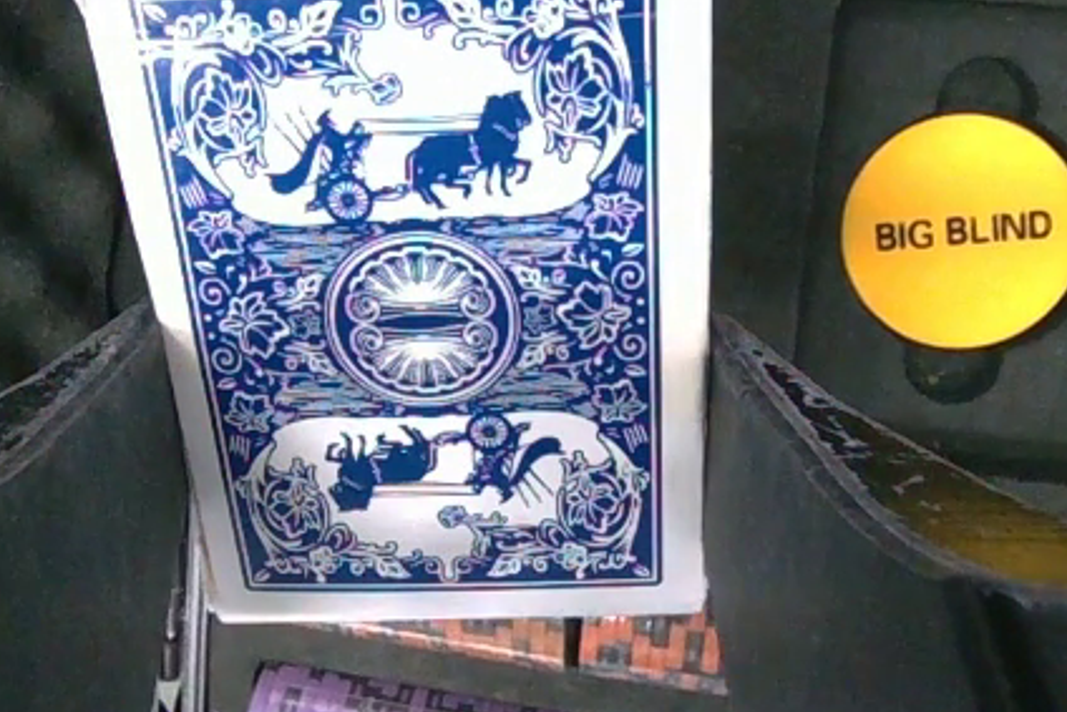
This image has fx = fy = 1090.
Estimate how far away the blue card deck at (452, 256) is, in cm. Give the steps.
Physical span ≈ 6.3 cm
Opposite edges: (146, 274), (708, 242)
Span in the image = sqrt((708 - 146)^2 + (274 - 242)^2) = 563 px
Depth = focal length * physical span / span in the image = 1090 * 6.3 / 563 = 12.2 cm
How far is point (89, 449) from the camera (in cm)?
9.8
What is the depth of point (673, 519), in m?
0.13
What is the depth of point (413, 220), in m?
0.12
